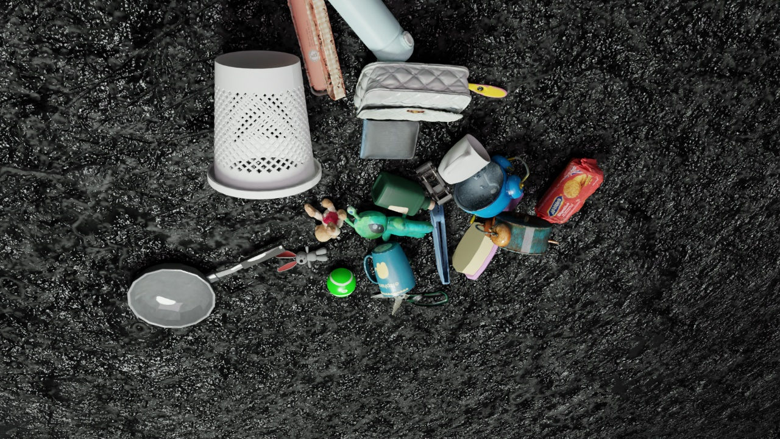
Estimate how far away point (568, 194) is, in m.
1.175
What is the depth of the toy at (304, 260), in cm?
122.4
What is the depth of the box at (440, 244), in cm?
125.2
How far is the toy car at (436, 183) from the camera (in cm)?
115.1
